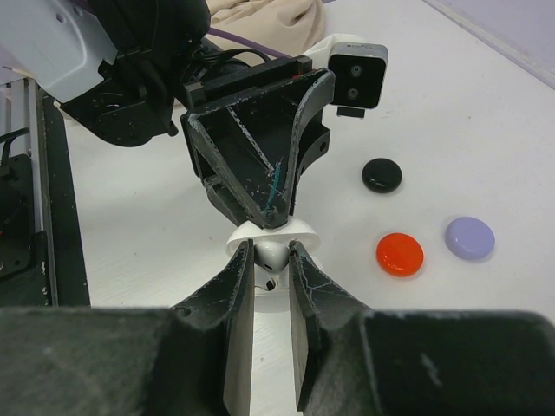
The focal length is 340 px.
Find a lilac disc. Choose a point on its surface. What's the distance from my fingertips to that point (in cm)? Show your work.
Where the fingertips would meet: at (273, 247), depth ≈ 14.9 cm
Lilac disc: at (469, 237), depth ≈ 36.3 cm
Forward = object depth − fingertip depth = 36.3 − 14.9 = 21.4 cm
Right of the fingertips ≈ 20.9 cm
Down from the fingertips ≈ 1.4 cm
Straight-line distance = √(forward² + right² + down²) = √(21.4² + 20.9² + 1.4²) = 29.9 cm
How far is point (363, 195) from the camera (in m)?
0.421
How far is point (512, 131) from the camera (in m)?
0.463
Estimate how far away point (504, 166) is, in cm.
43.1
